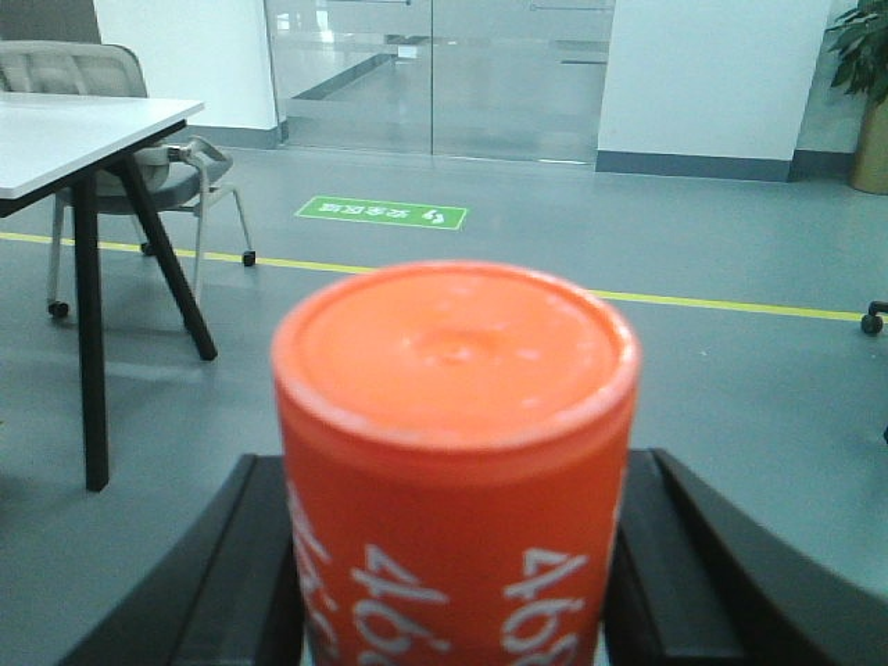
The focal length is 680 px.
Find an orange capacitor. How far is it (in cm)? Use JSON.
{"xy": [455, 458], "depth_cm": 6.9}
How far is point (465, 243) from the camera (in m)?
2.862
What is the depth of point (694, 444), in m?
1.712
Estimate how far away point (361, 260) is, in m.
2.724
